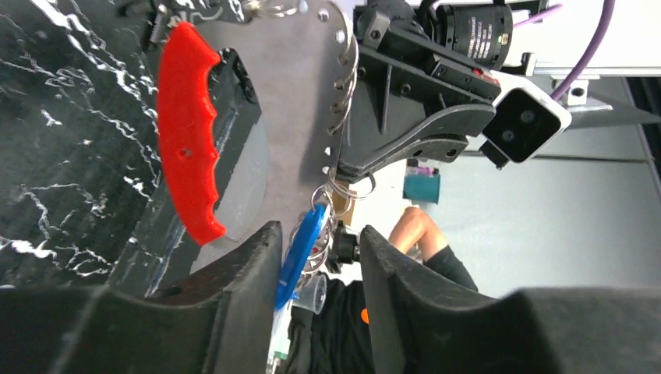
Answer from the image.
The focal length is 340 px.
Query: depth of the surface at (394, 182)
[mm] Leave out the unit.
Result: 2782
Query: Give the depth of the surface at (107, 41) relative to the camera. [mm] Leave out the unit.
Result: 307
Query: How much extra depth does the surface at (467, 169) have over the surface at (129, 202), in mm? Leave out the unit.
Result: 2599
